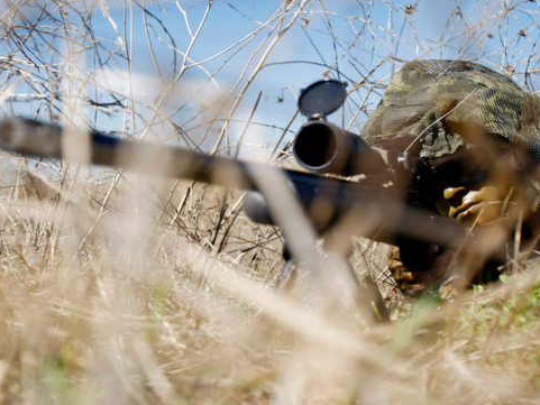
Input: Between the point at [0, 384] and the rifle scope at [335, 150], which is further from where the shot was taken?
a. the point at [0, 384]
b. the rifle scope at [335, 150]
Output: b
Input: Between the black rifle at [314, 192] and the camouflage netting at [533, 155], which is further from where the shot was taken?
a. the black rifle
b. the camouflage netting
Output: b
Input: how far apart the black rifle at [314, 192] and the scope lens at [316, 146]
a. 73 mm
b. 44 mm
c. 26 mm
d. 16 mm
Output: a
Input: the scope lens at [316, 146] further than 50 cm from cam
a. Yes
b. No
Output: a
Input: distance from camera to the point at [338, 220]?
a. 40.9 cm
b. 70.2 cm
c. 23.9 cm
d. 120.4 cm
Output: d
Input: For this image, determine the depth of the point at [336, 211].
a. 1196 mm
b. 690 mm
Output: a
